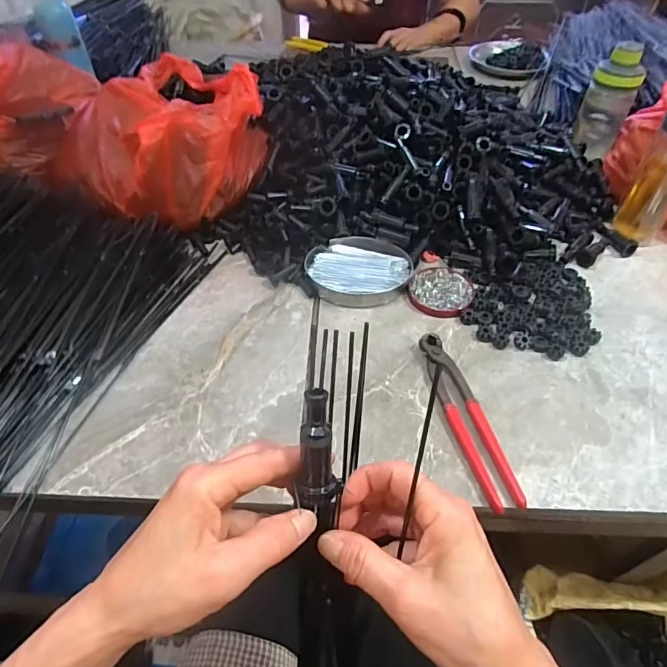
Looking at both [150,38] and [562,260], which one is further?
[150,38]

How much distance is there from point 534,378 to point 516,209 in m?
0.248

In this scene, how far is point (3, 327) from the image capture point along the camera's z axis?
496mm

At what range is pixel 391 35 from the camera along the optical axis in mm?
1138

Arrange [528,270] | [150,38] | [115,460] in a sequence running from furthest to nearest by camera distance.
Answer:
[150,38] → [528,270] → [115,460]

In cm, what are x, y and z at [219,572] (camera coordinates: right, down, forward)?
(-5.7, 11.9, 23.5)

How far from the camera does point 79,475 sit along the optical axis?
0.439 m

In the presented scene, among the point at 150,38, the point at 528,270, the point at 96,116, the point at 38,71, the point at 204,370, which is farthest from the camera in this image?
the point at 150,38

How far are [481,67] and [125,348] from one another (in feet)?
3.325

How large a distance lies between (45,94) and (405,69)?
601 mm

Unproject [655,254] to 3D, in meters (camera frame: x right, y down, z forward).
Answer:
(0.452, -0.111, 0.662)

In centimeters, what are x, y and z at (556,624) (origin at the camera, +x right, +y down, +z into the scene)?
(27.7, 36.0, 58.4)

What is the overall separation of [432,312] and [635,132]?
1.488ft

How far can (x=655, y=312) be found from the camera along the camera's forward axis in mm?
582

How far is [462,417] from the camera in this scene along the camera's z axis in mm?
473

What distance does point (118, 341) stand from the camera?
528mm

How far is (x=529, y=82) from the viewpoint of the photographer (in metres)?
1.040

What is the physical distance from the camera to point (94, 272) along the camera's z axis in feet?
1.816

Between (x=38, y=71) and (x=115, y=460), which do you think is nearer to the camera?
(x=115, y=460)

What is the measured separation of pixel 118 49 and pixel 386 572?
3.942 feet

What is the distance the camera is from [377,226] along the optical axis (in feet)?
2.065

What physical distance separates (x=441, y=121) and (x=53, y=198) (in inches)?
22.27

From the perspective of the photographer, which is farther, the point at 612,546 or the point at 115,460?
the point at 612,546
